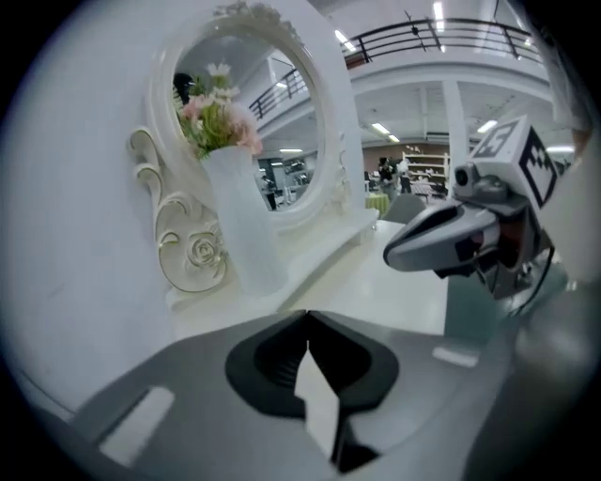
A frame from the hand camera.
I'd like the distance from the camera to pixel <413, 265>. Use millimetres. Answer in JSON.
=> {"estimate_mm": 106}
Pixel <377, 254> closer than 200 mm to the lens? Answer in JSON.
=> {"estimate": false}
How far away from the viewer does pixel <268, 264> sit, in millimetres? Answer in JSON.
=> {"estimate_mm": 227}
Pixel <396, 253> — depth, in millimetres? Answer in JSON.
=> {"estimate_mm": 115}
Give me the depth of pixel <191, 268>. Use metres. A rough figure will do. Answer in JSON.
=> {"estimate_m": 0.22}
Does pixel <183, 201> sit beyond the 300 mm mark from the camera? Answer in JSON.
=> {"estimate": false}
